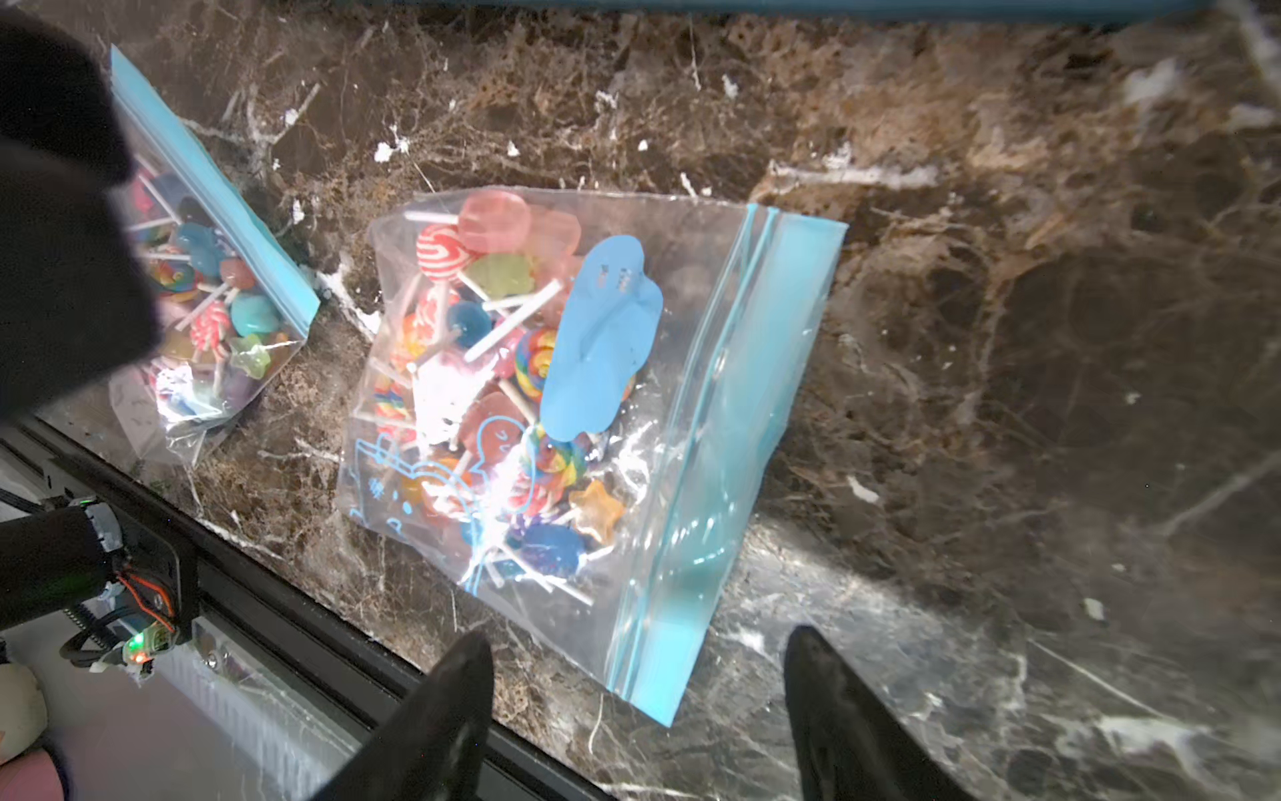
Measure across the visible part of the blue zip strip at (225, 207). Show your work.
Actual span ≈ 15.7 cm
Opposite edges: (111, 61), (313, 319)
Span in the image = √((313 - 111)² + (319 - 61)²) = 328 px
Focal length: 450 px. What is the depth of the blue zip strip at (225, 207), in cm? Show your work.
Distance = focal length × actual span / span in the image = 450 × 15.7 / 328 = 21.5 cm
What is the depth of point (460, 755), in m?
0.081
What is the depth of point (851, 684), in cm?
7.6
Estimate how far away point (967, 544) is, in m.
0.120
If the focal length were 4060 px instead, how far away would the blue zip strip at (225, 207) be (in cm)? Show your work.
Distance = focal length × actual span / span in the image = 4060 × 15.7 / 328 = 194.3 cm
